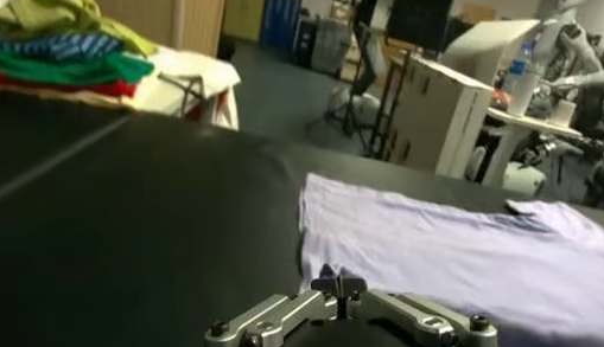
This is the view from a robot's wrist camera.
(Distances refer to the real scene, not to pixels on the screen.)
<question>What's the spatial distance between the point at x=408, y=147 and the point at x=64, y=65?</question>
<answer>143 centimetres</answer>
<question>What depth would a depth sensor at the camera report for the point at x=379, y=51?</question>
<answer>364 centimetres</answer>
<question>If I'm looking through this camera, how far away is the point at x=64, y=65?</question>
<answer>64 centimetres</answer>
<question>The point at x=560, y=59 and the point at x=408, y=147: which is further from the camera?</question>
<answer>the point at x=560, y=59</answer>
<question>Compute the norm of the vector from the point at x=133, y=227 to the point at x=560, y=59.</question>
<answer>322 centimetres</answer>
<question>Depth of the point at x=242, y=21 from the viewer?</question>
<answer>631 centimetres</answer>
